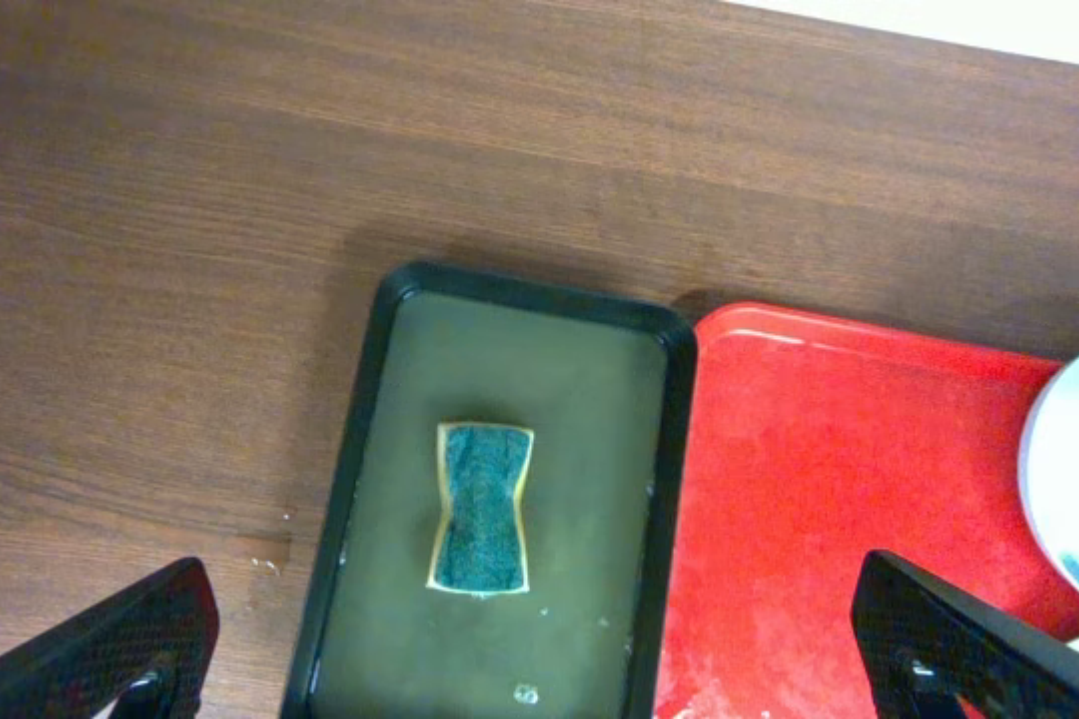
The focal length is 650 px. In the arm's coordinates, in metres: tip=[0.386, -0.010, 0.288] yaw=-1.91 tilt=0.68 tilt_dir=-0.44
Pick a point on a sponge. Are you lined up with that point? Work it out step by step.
Sponge: at (486, 450)
Going straight down, the gripper lands at: (496, 531)
Offset right in the picture ≈ -0.007 m
Offset up in the picture ≈ 0.043 m
Picture right, in the arm's axes = (cos(yaw), sin(yaw)) = (cos(-1.91), sin(-1.91)) = (-0.333, -0.943)
Picture up, in the arm's axes = (-sin(yaw), cos(yaw)) = (0.943, -0.333)
Move = offset right * picture right + offset up * picture up = -0.007 * (-0.333, -0.943) + 0.043 * (0.943, -0.333) = (0.043, -0.008) m
Goal = tip + move = (0.386, -0.010) + (0.043, -0.008) = (0.429, -0.018) m
Distance to move = sqrt(0.043^2 + (-0.008)^2) = 0.044 m
Lined up (within 0.02 m)? 0.044 >= 0.02, so no
